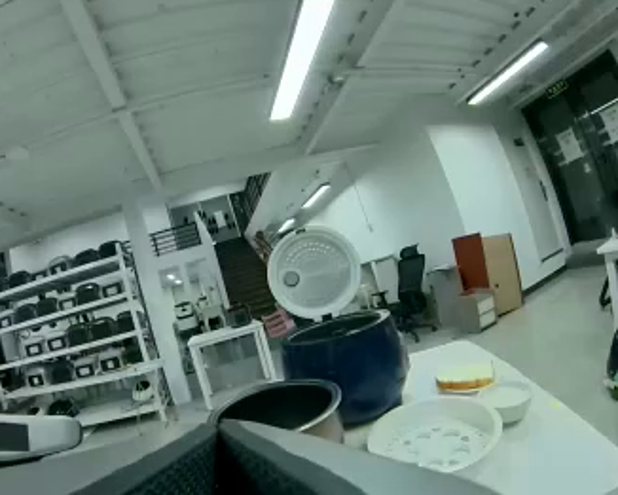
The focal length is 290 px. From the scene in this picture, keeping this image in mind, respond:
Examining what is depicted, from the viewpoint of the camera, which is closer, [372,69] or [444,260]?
[372,69]

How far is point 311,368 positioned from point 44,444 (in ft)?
1.673

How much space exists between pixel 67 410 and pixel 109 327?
120.3 cm

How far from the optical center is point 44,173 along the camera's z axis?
213.1cm

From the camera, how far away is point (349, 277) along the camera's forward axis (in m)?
0.852

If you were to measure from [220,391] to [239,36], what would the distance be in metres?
3.532

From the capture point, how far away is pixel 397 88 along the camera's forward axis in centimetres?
338.6

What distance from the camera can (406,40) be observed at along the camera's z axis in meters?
2.574

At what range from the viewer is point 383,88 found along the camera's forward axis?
329.2 cm

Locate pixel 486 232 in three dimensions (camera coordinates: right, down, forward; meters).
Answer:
(2.186, -0.213, 3.503)

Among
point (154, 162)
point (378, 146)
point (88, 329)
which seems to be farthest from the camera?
point (378, 146)

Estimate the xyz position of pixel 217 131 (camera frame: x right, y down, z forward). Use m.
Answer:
(-0.962, -1.315, 3.001)

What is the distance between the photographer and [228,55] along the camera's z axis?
6.631ft

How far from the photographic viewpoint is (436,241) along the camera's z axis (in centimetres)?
381.5

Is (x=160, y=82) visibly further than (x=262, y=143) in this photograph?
No

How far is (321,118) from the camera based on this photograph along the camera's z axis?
3.258 metres

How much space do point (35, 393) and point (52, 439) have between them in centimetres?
363.7

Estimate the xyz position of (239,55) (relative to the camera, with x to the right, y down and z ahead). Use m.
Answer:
(-0.465, -1.553, 2.074)

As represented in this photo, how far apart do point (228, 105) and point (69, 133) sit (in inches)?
59.87

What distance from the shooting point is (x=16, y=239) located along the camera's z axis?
2509mm

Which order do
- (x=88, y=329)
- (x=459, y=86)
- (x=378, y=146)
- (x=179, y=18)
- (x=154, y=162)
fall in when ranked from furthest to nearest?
(x=378, y=146) > (x=459, y=86) > (x=154, y=162) > (x=88, y=329) > (x=179, y=18)

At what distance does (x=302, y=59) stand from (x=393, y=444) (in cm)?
211.8

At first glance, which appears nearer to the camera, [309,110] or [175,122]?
[175,122]
